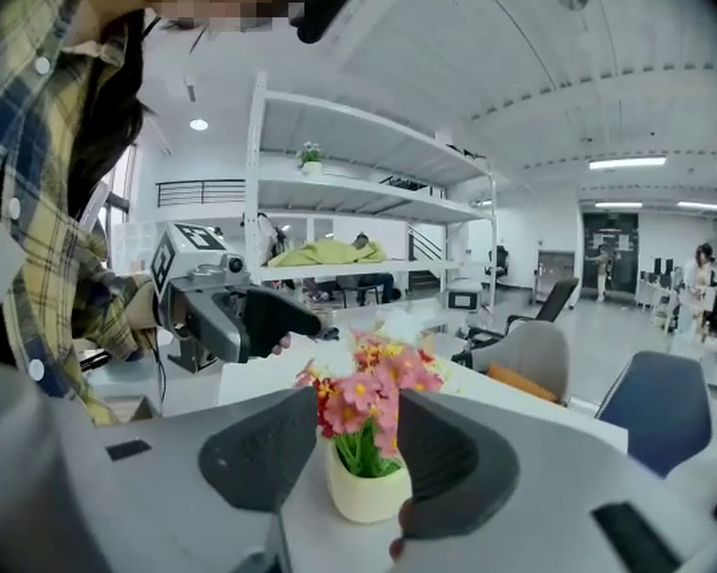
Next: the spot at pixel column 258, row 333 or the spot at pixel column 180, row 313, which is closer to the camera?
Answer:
the spot at pixel column 180, row 313
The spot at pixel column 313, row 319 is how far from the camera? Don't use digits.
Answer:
twenty centimetres
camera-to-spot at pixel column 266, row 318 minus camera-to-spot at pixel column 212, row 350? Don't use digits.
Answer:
nine centimetres
